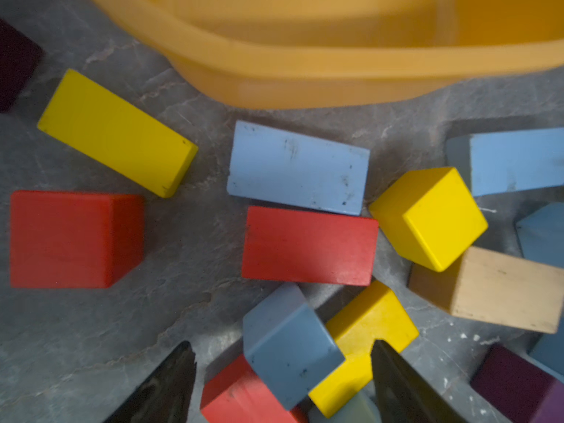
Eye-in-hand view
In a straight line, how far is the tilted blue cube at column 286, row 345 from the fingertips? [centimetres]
0.2 centimetres

